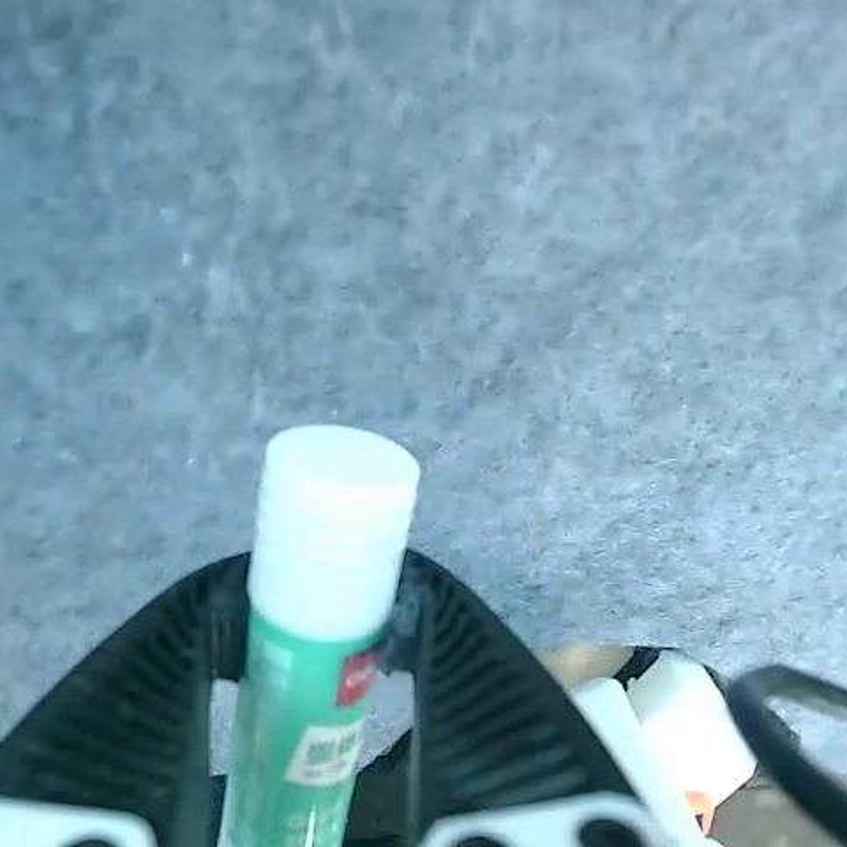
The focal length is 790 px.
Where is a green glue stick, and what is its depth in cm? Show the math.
Pixel: (307, 581)
Edges: (250, 631), (377, 652)
Size in pixels = √((377 - 250)² + (652 - 631)²) = 129 px
Real size ≈ 1.8 cm
Depth = focal length · real size / size in pixels = 790 · 1.8 / 129 = 11.0 cm
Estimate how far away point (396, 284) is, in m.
0.18
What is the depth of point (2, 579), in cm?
20.9
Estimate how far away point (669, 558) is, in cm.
22.8
